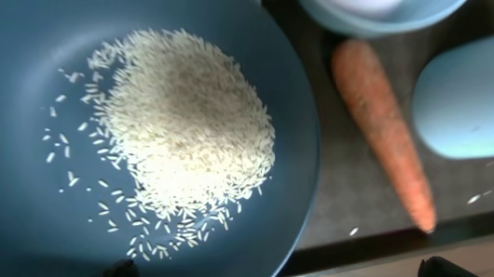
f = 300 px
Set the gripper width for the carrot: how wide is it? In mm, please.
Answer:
25 millimetres.
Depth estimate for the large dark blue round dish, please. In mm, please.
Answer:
180 millimetres.
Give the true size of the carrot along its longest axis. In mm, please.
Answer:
136 millimetres.
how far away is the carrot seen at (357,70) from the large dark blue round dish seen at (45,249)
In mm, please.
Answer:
213 millimetres.
